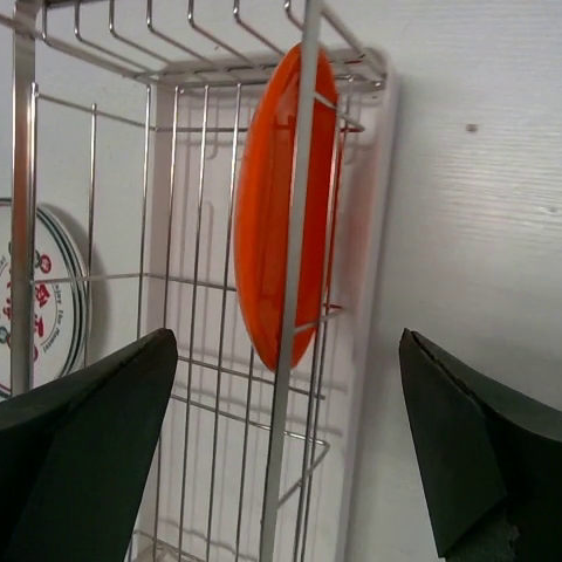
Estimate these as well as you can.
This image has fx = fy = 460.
The rack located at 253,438 — how far ahead of the fingertips along the approach axis?
Answer:
5.6 cm
For this image, determine the depth of the plate located at 264,193.
Answer:
16.9 cm
aim check on the plate located at 264,193, tolerance 1 cm
Answer:
no
Give the lateral move that would center the gripper on the rack.
Answer:
left: 3.7 cm
